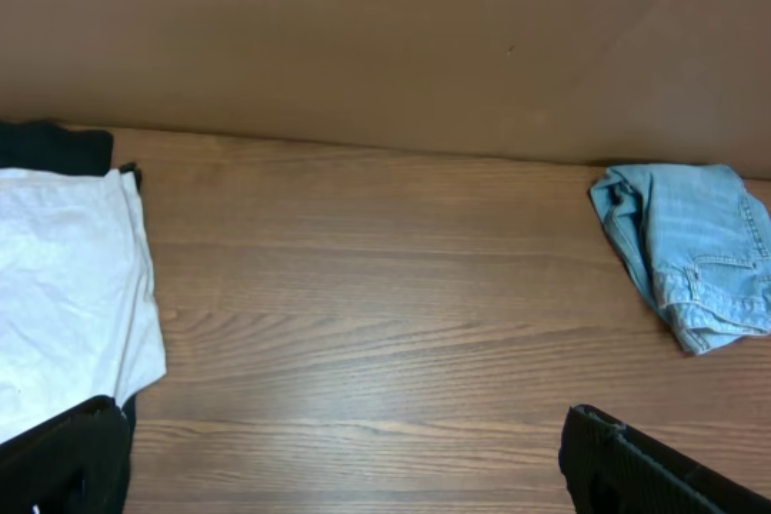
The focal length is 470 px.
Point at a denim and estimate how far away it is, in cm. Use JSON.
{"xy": [687, 226], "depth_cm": 63.2}
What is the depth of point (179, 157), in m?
0.626
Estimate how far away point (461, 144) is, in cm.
66.6
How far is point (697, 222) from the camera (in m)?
0.638
